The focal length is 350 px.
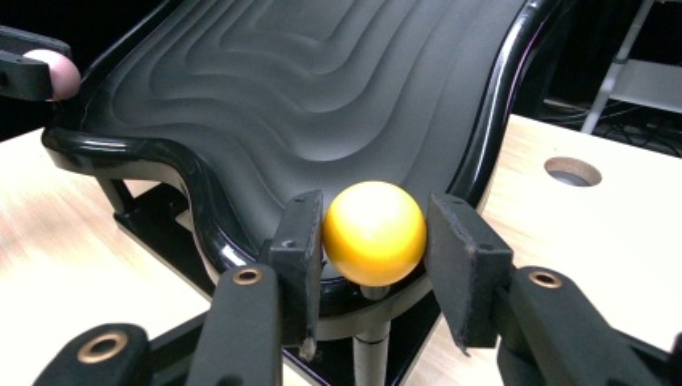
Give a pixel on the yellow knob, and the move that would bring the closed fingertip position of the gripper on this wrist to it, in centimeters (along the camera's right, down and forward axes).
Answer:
[373,234], offset (-0.1, 0.4, -2.7)

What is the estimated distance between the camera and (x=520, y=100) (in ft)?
4.685

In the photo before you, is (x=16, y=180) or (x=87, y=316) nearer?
(x=87, y=316)

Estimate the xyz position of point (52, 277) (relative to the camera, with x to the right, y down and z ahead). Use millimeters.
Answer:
(-218, 64, 262)

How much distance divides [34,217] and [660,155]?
0.607m

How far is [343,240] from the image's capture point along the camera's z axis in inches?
3.47

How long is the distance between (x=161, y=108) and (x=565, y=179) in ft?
1.154

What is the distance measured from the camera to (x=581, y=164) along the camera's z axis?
1.143ft

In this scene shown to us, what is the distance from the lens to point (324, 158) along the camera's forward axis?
16.8cm

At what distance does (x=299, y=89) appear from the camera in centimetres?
19.4

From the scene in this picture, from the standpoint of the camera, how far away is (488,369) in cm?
20.0

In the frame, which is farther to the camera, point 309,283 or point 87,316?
point 87,316

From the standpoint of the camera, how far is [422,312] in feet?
0.683

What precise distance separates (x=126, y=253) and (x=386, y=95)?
0.241m

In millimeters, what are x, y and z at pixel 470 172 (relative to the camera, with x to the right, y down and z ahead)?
(51, -8, 136)

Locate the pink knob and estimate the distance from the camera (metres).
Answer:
(61, 74), 0.224 metres

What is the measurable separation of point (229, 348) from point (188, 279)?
0.221m

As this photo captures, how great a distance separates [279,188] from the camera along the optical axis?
6.57 inches

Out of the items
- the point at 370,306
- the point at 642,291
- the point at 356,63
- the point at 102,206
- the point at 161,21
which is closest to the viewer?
the point at 370,306
